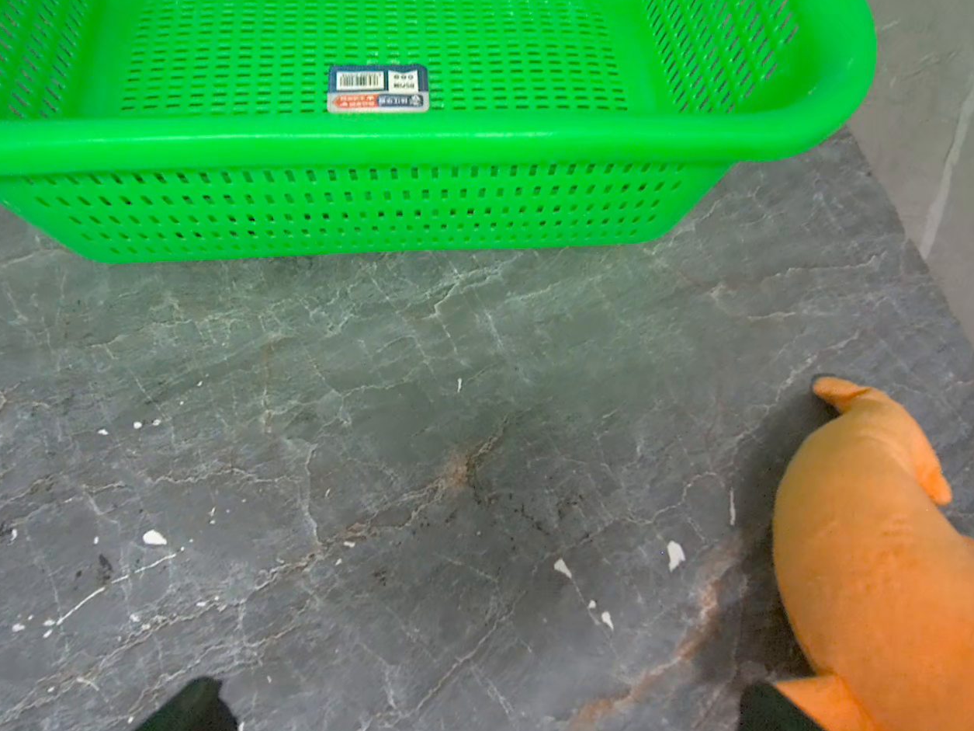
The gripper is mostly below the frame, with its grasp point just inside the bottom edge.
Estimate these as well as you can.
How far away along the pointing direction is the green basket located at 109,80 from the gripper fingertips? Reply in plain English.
The approach depth from the fingertips to the green basket located at 109,80 is about 25.0 centimetres.
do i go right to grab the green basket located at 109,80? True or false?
false
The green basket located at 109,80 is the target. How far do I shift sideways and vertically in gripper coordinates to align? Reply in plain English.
The sideways and vertical offset from the gripper's axis to the green basket located at 109,80 is 20.1 centimetres left and 10.8 centimetres up.
